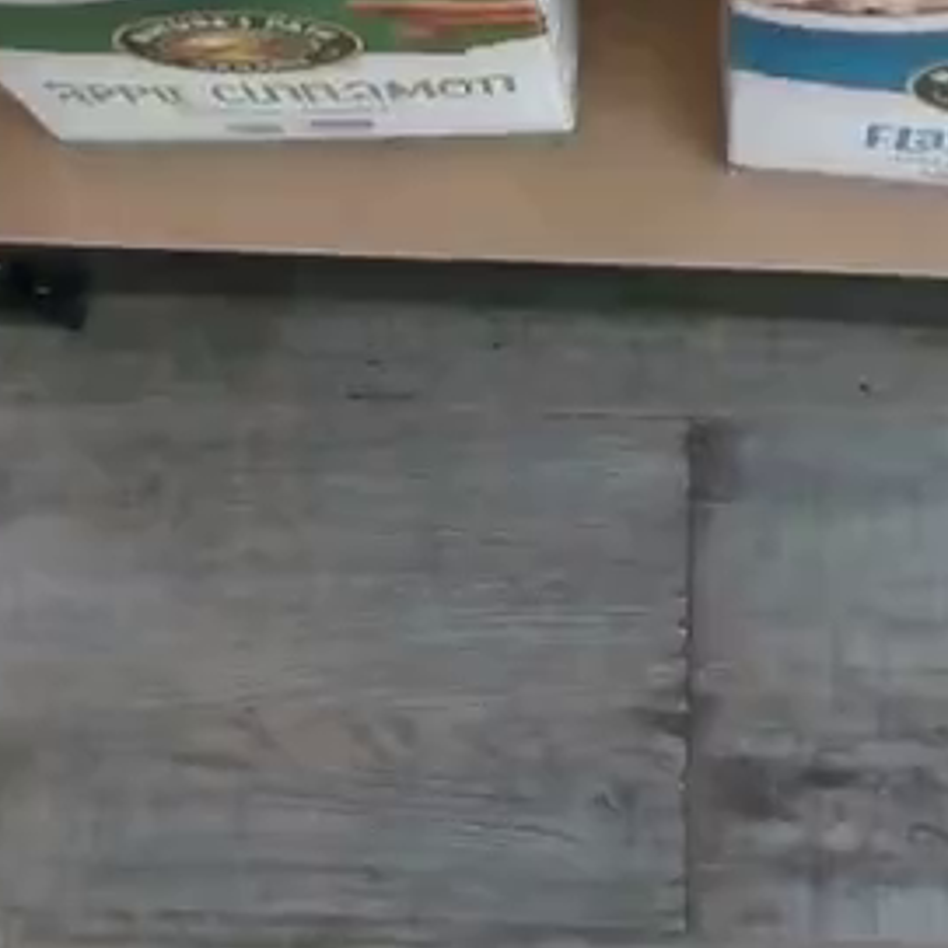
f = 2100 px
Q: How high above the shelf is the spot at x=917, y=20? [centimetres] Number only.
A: 11.5
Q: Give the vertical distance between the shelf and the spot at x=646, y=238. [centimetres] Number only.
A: 0.0
